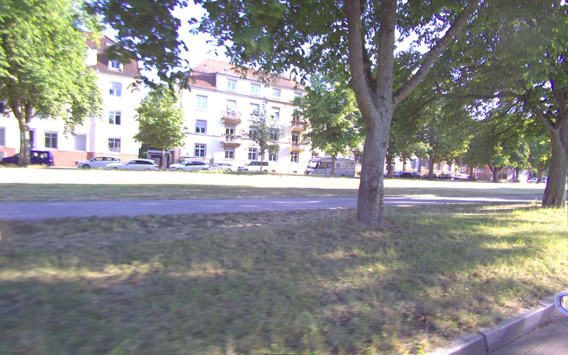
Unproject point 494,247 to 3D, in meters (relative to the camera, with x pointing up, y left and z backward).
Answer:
(-1.21, -3.85, -5.38)

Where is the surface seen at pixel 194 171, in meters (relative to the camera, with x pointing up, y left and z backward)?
(0.78, 8.86, -28.23)

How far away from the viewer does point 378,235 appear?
18.4 feet

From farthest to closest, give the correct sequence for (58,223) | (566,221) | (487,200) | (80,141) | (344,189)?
(80,141) → (344,189) → (487,200) → (566,221) → (58,223)

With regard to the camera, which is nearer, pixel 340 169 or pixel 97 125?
pixel 97 125

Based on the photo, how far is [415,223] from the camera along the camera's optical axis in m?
6.60

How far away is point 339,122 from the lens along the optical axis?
110ft

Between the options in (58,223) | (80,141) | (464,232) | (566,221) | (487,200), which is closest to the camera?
(58,223)

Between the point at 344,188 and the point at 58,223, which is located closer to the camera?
the point at 58,223

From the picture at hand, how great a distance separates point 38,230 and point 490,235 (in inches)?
338

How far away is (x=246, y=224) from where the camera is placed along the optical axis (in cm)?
594

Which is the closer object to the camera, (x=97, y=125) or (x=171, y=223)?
(x=171, y=223)

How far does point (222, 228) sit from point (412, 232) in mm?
3836

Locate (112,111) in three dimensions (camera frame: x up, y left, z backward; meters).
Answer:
(8.10, 21.61, -36.22)

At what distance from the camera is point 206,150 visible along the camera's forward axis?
138ft

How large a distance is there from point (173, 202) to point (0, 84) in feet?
70.5

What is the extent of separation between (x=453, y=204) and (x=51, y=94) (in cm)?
2593

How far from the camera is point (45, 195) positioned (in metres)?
7.96

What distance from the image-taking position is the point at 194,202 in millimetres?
7821

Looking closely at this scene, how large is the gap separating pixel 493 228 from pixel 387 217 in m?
2.62

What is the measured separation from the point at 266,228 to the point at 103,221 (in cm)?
298

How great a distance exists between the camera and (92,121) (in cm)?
3507

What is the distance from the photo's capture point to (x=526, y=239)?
245 inches
